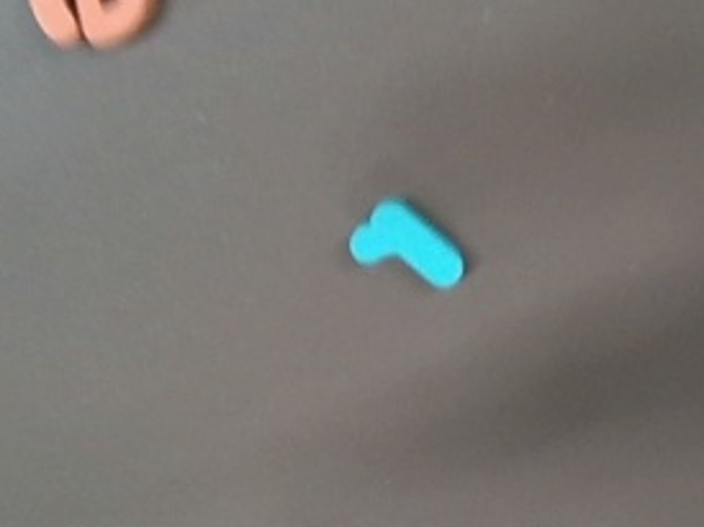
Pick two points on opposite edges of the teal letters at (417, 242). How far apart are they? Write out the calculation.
Actual size ~ 2.6 cm
Endpoints: (359, 224), (467, 258)
Size in the image = sqrt((467 - 359)**2 + (258 - 224)**2) = 113 px
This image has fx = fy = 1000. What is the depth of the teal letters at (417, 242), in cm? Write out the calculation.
Distance = focal length * actual size / size in the image = 1000 * 2.6 / 113 = 23.0 cm
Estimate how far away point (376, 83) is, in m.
0.23
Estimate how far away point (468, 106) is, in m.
0.23
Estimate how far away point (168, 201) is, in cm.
23.6
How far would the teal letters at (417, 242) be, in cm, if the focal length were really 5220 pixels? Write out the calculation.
Distance = focal length * actual size / size in the image = 5220 * 2.6 / 113 = 120.1 cm
